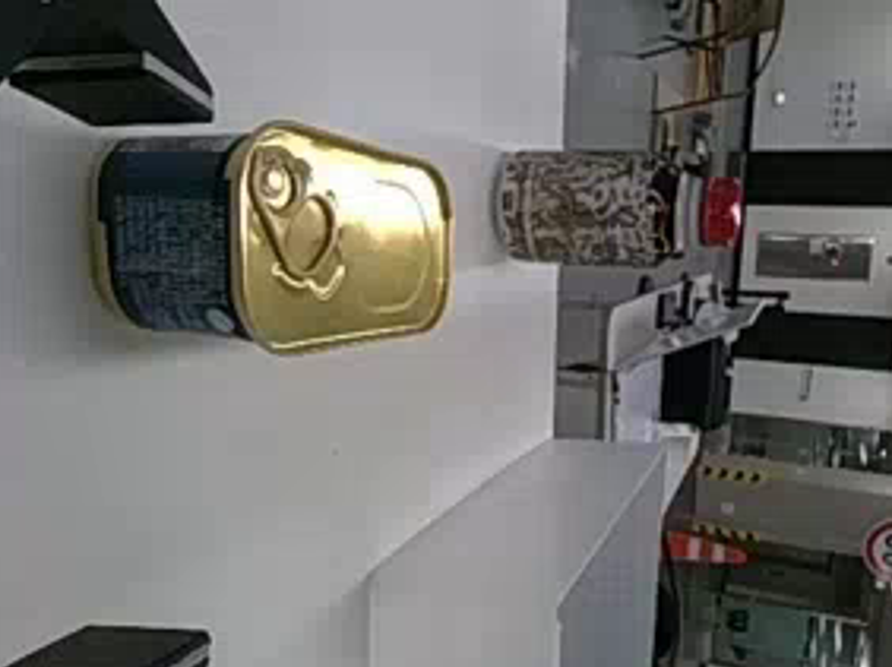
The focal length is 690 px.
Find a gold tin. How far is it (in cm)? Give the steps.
Location: (343, 238)
Endpoints: (93, 237), (450, 237)
Size in the image = 450 − 93 = 357 px
Actual size ≈ 10.8 cm
Depth = focal length × actual size ÷ size in the image = 690 × 10.8 ÷ 357 = 20.9 cm
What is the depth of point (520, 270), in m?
0.439
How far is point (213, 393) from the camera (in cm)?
21.3
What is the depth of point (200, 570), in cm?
21.5
